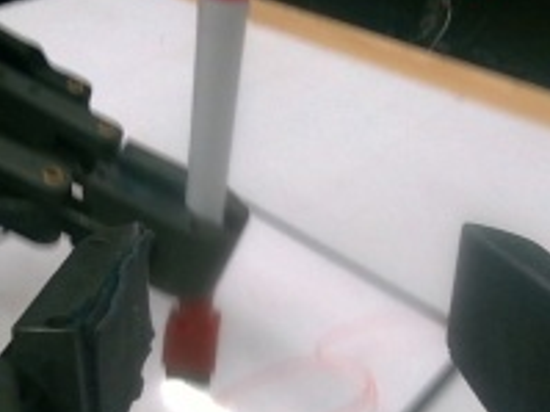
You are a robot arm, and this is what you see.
point (385, 335) depth from viewpoint: 25.1cm.
point (344, 308) depth from viewpoint: 26.3cm.
point (382, 145) depth from viewpoint: 38.5cm.
